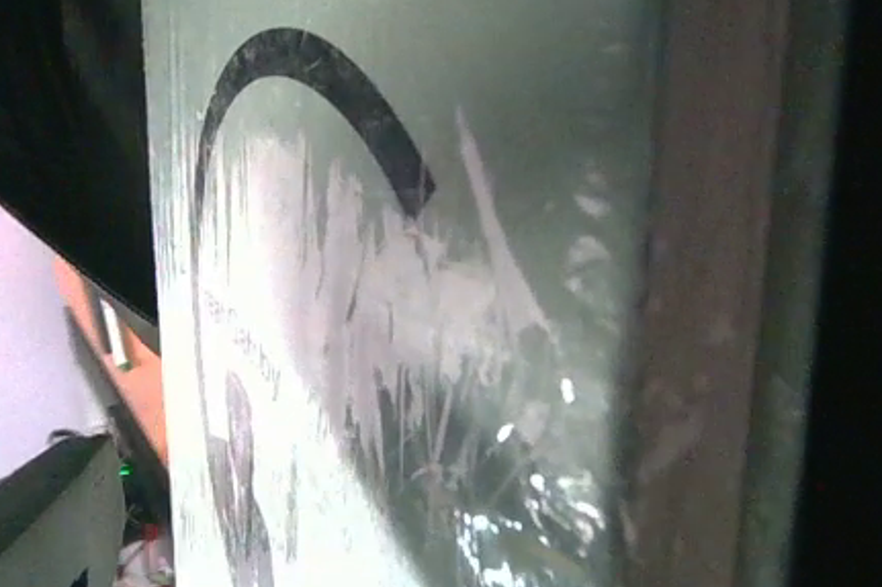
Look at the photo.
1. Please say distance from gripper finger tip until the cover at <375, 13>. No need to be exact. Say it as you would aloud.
fifty-four millimetres
